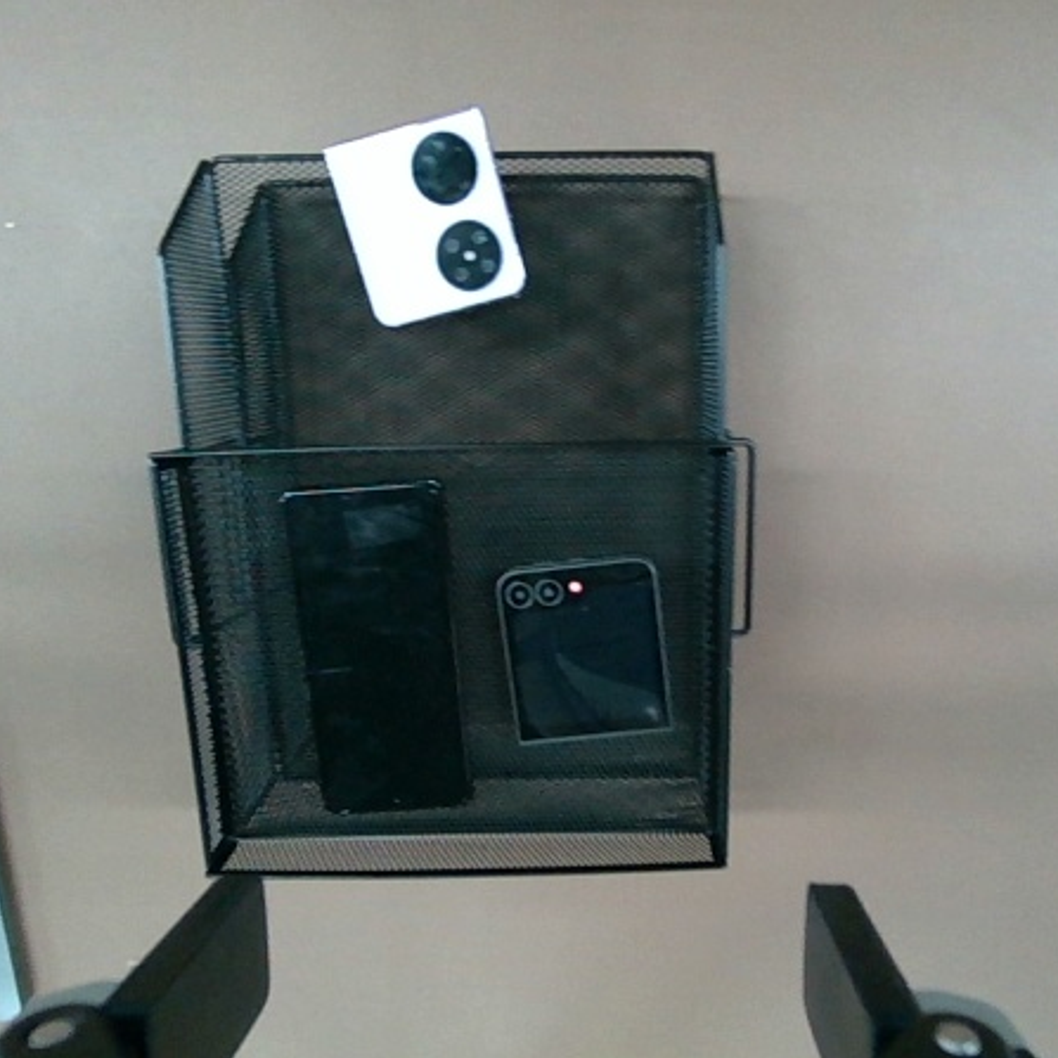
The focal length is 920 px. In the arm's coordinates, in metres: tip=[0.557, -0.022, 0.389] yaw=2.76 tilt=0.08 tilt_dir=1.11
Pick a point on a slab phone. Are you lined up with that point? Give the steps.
Slab phone: at (375, 644)
Going straight down, the gripper lands at: (578, 596)
Offset right in the picture: about -0.092 m
Offset up in the picture: about -0.021 m
Picture right, in the arm's axes = (cos(yaw), sin(yaw)) = (cos(2.76), sin(2.76)) = (-0.928, 0.372)
Picture up, in the arm's axes = (-sin(yaw), cos(yaw)) = (-0.372, -0.928)
Move = offset right * picture right + offset up * picture up = -0.092 * (-0.928, 0.372) + (-0.021) * (-0.372, -0.928) = (0.093, -0.015) m
New position = tip + move = (0.557, -0.022) + (0.093, -0.015) = (0.650, -0.037) m
Distance to move = sqrt(0.093^2 + (-0.015)^2) = 0.094 m
Lined up (within 0.02 m)? 0.094 >= 0.02, so no
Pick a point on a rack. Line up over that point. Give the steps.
Rack: at (730, 545)
Going straight down, the gripper lands at: (578, 596)
Offset right in the picture: about 0.068 m
Offset up in the picture: about 0.022 m
Picture right, in the arm's axes = (cos(yaw), sin(yaw)) = (cos(2.76), sin(2.76)) = (-0.928, 0.372)
Picture up, in the arm's axes = (-sin(yaw), cos(yaw)) = (-0.372, -0.928)
Move = offset right * picture right + offset up * picture up = 0.068 * (-0.928, 0.372) + 0.022 * (-0.372, -0.928) = (-0.071, 0.005) m
New position = tip + move = (0.557, -0.022) + (-0.071, 0.005) = (0.486, -0.017) m
Distance to move = sqrt((-0.071)^2 + 0.005^2) = 0.071 m
Lined up already (within 0.02 m)? 0.071 >= 0.02, so no
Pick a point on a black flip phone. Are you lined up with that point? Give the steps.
Black flip phone: at (583, 652)
Going straight down, the gripper lands at: (578, 596)
Offset right in the picture: about 0.002 m
Offset up in the picture: about -0.025 m
Picture right, in the arm's axes = (cos(yaw), sin(yaw)) = (cos(2.76), sin(2.76)) = (-0.928, 0.372)
Picture up, in the arm's axes = (-sin(yaw), cos(yaw)) = (-0.372, -0.928)
Move = offset right * picture right + offset up * picture up = 0.002 * (-0.928, 0.372) + (-0.025) * (-0.372, -0.928) = (0.007, 0.024) m
New position = tip + move = (0.557, -0.022) + (0.007, 0.024) = (0.564, 0.002) m
Distance to move = sqrt(0.007^2 + 0.024^2) = 0.025 m
Lined up (within 0.02 m)? 0.025 >= 0.02, so no
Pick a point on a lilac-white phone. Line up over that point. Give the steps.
Lilac-white phone: at (427, 214)
Going straight down, the gripper lands at: (578, 596)
Offset right in the picture: about -0.069 m
Offset up in the picture: about 0.172 m
Picture right, in the arm's axes = (cos(yaw), sin(yaw)) = (cos(2.76), sin(2.76)) = (-0.928, 0.372)
Picture up, in the arm's axes = (-sin(yaw), cos(yaw)) = (-0.372, -0.928)
Move = offset right * picture right + offset up * picture up = -0.069 * (-0.928, 0.372) + 0.172 * (-0.372, -0.928) = (0.000, -0.185) m
New position = tip + move = (0.557, -0.022) + (0.000, -0.185) = (0.557, -0.207) m
Distance to move = sqrt(0.000^2 + (-0.185)^2) = 0.185 m
Lined up already (within 0.02 m)? 0.185 >= 0.02, so no
